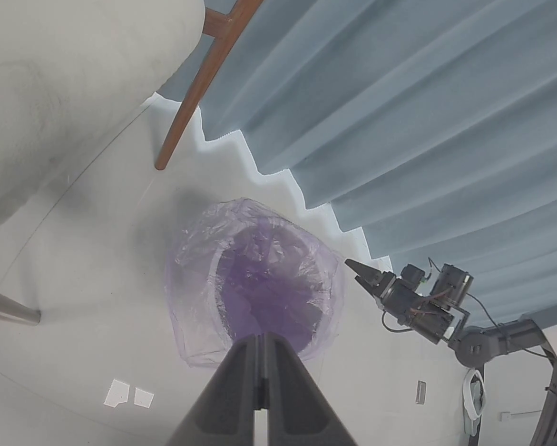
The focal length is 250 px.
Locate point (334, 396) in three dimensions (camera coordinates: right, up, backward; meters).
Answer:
(0.176, -0.521, -0.648)

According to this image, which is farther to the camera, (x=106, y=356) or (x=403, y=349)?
(x=403, y=349)

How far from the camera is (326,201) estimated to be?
742 mm

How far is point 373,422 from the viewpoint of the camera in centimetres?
71.6

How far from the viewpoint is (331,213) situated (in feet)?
2.920

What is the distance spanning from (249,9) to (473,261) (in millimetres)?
1089

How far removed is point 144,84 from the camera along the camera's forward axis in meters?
0.111

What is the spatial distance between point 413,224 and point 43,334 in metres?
1.014

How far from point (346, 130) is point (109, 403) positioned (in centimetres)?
81.2

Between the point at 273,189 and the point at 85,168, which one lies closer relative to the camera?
the point at 85,168

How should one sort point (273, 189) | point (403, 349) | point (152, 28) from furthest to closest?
point (403, 349), point (273, 189), point (152, 28)

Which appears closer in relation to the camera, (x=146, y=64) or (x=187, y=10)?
(x=146, y=64)

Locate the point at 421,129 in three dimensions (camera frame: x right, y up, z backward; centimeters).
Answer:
(33.6, 21.3, -50.9)

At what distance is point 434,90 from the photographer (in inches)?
18.01

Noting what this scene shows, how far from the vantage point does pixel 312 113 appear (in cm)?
53.7

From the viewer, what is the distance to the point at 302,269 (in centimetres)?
41.8

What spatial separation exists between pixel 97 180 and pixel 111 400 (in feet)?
1.433

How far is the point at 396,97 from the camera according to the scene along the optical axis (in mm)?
514

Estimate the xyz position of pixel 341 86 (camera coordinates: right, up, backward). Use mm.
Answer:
(138, 287, -472)

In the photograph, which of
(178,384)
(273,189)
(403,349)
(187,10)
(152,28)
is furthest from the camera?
(403,349)

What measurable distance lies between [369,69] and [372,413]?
3.404 ft

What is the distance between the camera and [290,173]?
790 millimetres

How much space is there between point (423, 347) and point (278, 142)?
125.8 cm
